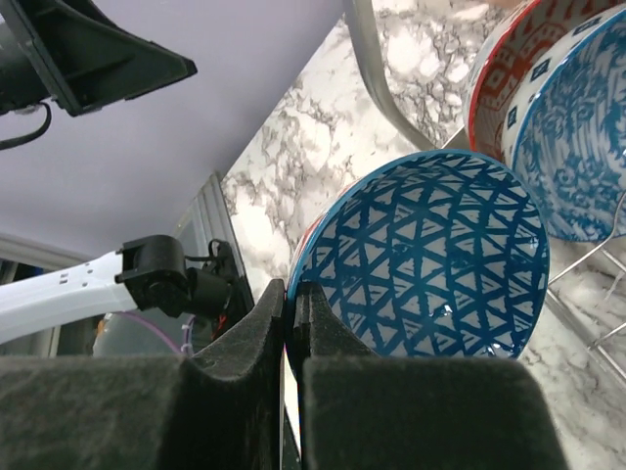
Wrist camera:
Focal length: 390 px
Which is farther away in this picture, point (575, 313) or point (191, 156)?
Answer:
Point (191, 156).
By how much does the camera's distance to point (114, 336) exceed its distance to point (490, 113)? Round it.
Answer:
Around 25 inches, I think.
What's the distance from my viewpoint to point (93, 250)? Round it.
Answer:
It's about 30 inches away.
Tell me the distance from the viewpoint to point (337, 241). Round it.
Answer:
Roughly 7 inches from the viewpoint.
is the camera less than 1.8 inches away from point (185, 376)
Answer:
yes
